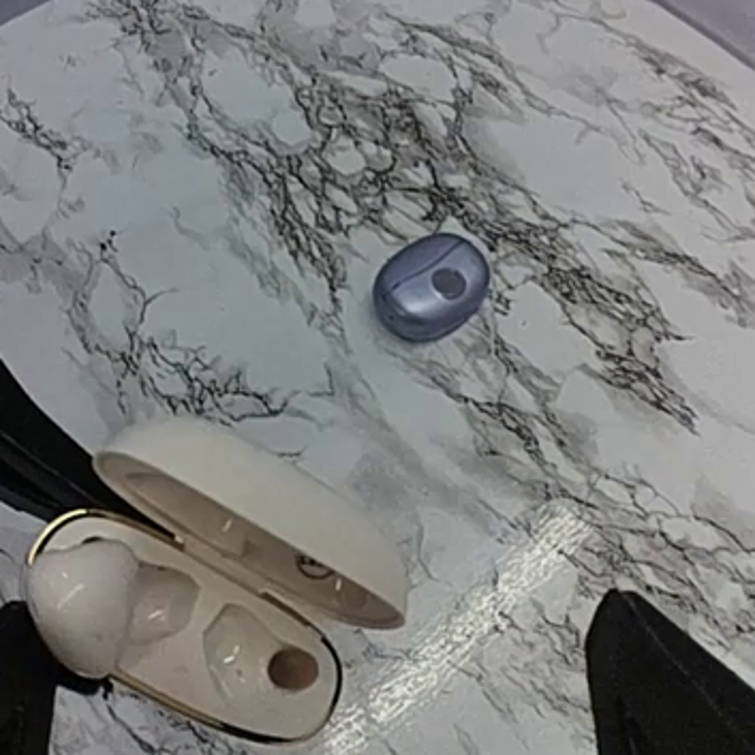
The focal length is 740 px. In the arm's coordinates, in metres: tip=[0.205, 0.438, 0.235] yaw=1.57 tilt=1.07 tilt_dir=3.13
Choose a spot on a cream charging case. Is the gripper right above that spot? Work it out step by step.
Cream charging case: at (214, 636)
Spot straight below the gripper: (323, 656)
Gap right in the picture ≈ -0.016 m
Gap up in the picture ≈ 0.002 m
Picture right, in the arm's axes = (cos(yaw), sin(yaw)) = (cos(1.57), sin(1.57)) = (0.001, 1.000)
Picture up, in the arm's axes = (-sin(yaw), cos(yaw)) = (-1.000, 0.001)
Move = gap right × picture right + gap up × picture up = -0.016 × (0.001, 1.000) + 0.002 × (-1.000, 0.001) = (-0.002, -0.016) m
New position = tip + move = (0.205, 0.438) + (-0.002, -0.016) = (0.203, 0.422) m
Distance to move = √((-0.002)² + (-0.016)²) = 0.016 m
Lined up (within 0.02 m)? 0.016 < 0.02, so yes
